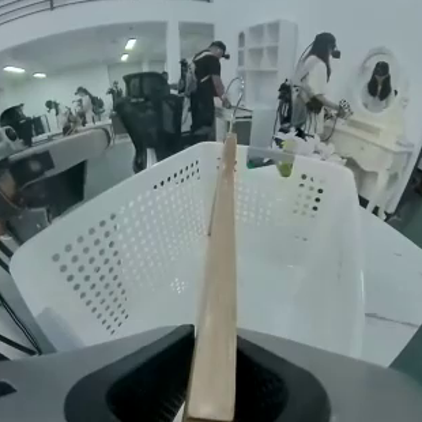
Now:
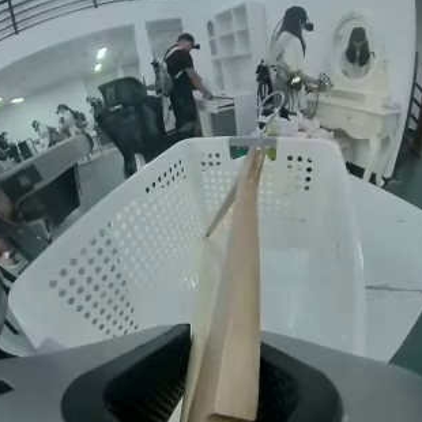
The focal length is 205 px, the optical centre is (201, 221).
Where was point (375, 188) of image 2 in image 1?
[378, 220]
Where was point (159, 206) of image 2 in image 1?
[167, 203]
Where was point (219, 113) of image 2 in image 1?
[236, 123]
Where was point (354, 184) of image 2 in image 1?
[361, 212]
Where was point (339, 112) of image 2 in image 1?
[353, 141]
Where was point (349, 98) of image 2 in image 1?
[364, 130]
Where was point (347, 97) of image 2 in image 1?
[363, 128]
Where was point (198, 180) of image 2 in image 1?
[210, 183]
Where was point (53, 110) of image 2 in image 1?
[72, 91]
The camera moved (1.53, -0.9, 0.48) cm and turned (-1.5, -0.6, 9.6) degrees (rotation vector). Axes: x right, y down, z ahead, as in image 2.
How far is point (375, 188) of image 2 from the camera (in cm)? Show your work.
Same point in image 1: (378, 220)
Lens distortion: too large to triangulate
Estimated depth ≈ 49.6 cm
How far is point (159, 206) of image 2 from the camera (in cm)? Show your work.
Same point in image 1: (167, 203)
Lens distortion: small
Corrected for the turn = (167, 203) rotated by (1.5, 0.6, -9.6) degrees = (166, 203)
Disparity in x = 166 − 159 = 7 px, too small to triangulate
Estimated depth ≈ 32.2 cm
